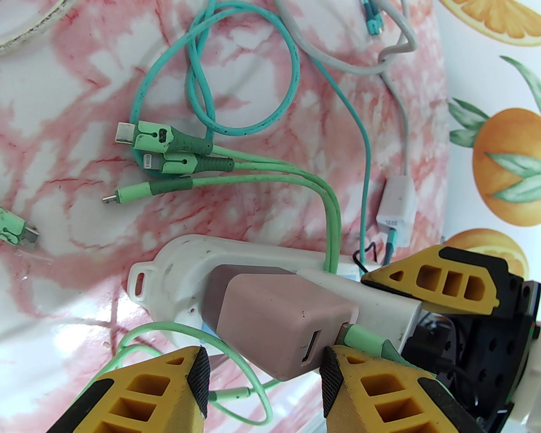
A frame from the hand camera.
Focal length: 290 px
### How far back from the lens is the white charger seen at (395, 212) (cm)? No need to be exact. Return JSON.
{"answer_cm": 23}

### How far is the surface at (346, 268) from where the picture was taken (cm)? No need to be exact. Return JSON.
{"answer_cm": 18}

### is the white socket strip seen at (177, 262) further away than 4.2 cm from cam
Return JSON.
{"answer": true}

### depth of the dusty-pink USB plug seen at (278, 313)
Answer in cm. No need to be exact. Return JSON.
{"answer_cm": 7}

